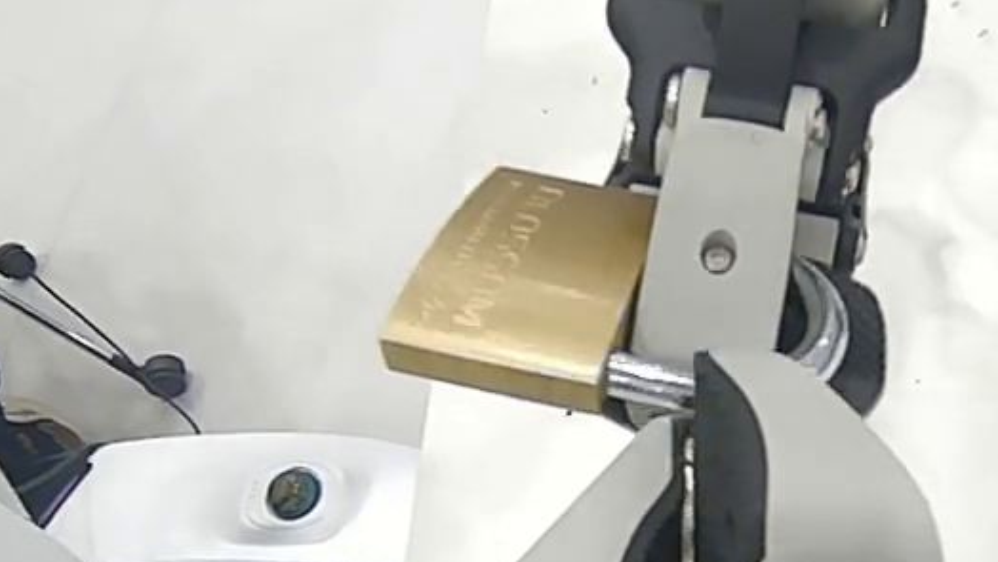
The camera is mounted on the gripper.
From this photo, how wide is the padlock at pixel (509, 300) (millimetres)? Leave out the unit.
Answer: 35
